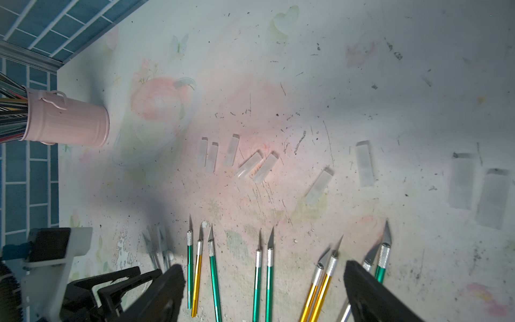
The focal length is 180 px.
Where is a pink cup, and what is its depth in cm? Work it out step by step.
Location: (67, 121)
Edges: (63, 143), (68, 98)
Size in the image = √((68 - 63)² + (143 - 98)²) = 45 px
Actual size ≈ 8.4 cm
Depth = focal length × actual size / size in the image = 180 × 8.4 / 45 = 33.6 cm
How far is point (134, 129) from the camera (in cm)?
37.1
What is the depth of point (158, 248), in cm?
33.5
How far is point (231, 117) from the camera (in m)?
0.268
